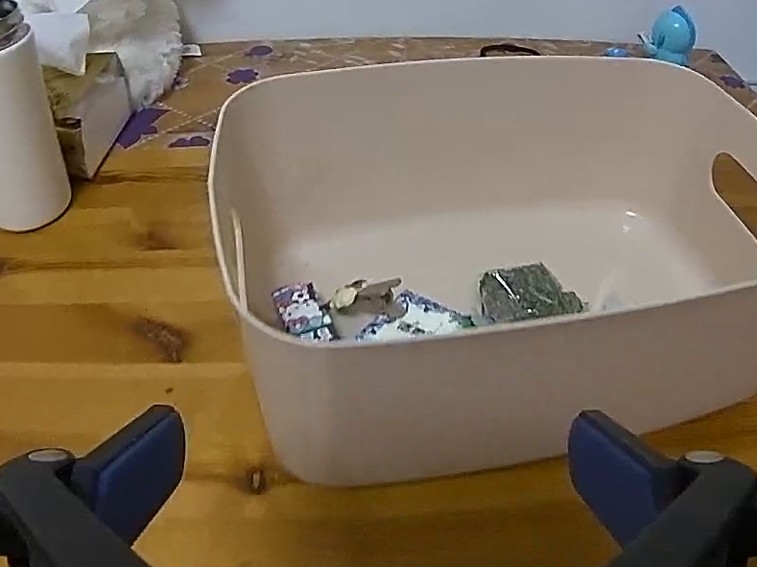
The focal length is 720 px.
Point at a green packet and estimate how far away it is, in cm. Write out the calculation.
Location: (523, 292)
Edge pixels: (479, 298), (563, 287)
Apparent size = sqrt((563 - 479)**2 + (298 - 287)**2) = 85 px
True size ~ 4.7 cm
Distance from the camera = focal length * true size / apparent size = 720 * 4.7 / 85 = 39.8 cm
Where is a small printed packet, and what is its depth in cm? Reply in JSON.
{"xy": [302, 312], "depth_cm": 37.1}
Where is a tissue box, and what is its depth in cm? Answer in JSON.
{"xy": [89, 109], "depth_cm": 49.2}
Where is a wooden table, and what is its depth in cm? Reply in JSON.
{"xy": [42, 312], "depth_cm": 40.0}
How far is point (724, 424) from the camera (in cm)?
34.7
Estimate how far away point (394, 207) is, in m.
0.443
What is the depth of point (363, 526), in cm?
30.5
